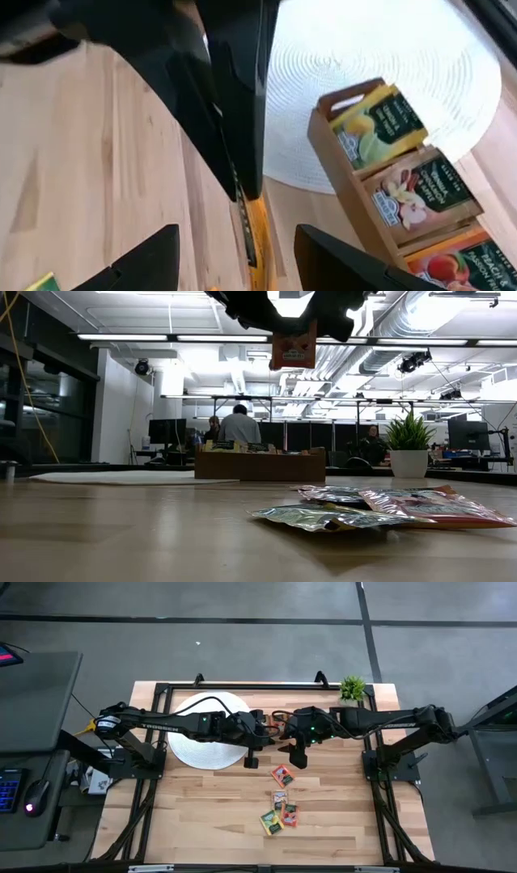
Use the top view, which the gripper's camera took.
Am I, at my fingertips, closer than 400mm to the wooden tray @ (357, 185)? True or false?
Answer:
true
